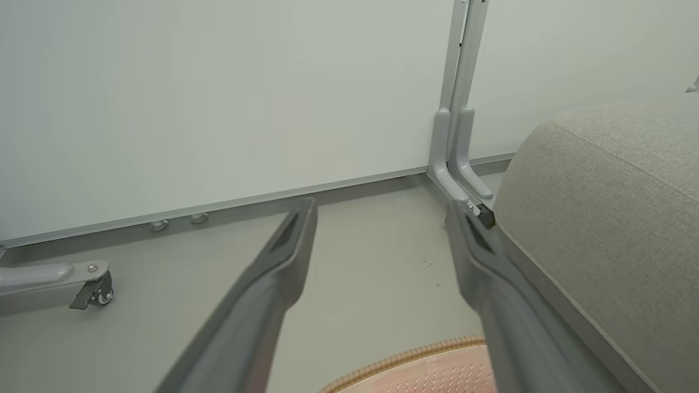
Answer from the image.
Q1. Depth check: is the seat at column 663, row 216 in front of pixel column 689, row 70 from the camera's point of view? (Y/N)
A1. Y.

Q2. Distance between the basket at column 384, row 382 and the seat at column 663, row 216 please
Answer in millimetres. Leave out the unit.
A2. 377

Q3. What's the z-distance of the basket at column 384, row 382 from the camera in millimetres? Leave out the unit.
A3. 382

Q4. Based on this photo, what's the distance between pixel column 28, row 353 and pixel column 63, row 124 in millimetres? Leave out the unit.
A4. 388

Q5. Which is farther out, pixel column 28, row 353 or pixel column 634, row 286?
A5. pixel column 28, row 353

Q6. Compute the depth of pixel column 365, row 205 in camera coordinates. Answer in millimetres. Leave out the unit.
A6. 832

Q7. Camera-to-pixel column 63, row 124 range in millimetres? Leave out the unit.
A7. 559

